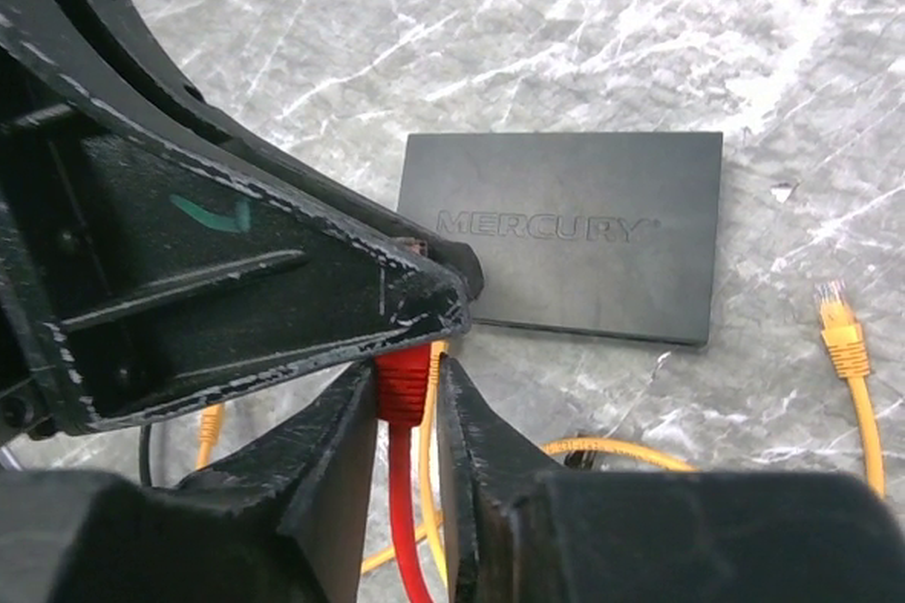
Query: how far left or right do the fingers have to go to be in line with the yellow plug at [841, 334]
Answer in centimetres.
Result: Right 18.6 cm.
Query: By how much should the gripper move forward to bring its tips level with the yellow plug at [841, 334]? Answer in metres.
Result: 0.075 m.
